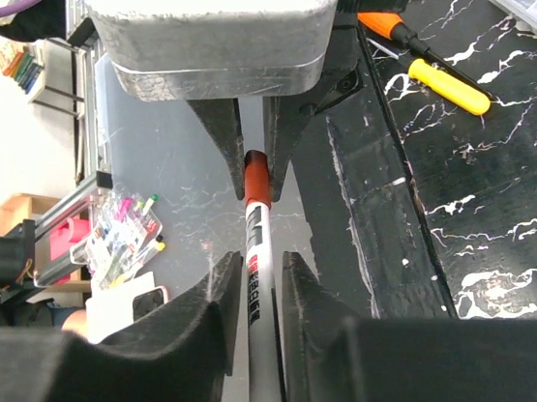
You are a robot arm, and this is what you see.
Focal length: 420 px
(1) Could you estimate how far the marker near (x=267, y=393) is from the fingertips of the gripper? Tell me briefly.
Solution: Straight-line range from the fingertips to the marker near (x=267, y=393): 0.05 m.
